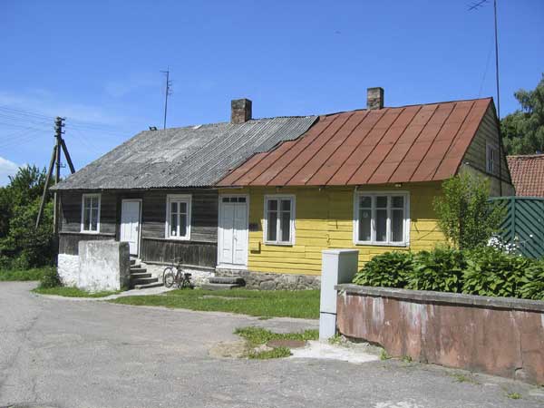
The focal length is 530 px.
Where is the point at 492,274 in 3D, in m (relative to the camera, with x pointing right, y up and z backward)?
(2.82, -0.90, -6.77)

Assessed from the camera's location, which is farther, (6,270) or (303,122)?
(6,270)

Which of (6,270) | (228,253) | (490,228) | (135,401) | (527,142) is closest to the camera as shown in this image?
(135,401)

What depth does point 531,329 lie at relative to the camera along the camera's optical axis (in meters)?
6.13

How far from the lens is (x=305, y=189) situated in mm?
15867

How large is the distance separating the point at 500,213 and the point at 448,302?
632cm

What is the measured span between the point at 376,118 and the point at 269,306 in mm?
8691

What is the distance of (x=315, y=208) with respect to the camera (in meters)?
15.8

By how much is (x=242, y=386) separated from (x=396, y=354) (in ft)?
7.56

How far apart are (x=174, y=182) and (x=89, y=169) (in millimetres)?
6720

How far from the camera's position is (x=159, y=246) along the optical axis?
757 inches

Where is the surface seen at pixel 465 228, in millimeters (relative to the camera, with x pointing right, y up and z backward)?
(4504, -559, -12344)

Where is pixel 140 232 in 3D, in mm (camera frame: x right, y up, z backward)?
(-4932, -1075, -19969)

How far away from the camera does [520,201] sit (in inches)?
531

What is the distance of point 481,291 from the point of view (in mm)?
6750

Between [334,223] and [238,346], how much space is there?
7.35 metres

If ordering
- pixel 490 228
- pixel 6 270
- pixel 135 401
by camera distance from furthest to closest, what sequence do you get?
pixel 6 270, pixel 490 228, pixel 135 401

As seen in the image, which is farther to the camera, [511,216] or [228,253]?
[228,253]

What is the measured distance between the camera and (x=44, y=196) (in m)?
26.8

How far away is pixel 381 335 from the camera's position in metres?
7.59

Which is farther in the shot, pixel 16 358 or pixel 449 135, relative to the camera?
pixel 449 135

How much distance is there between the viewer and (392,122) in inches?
689

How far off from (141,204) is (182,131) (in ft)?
18.0
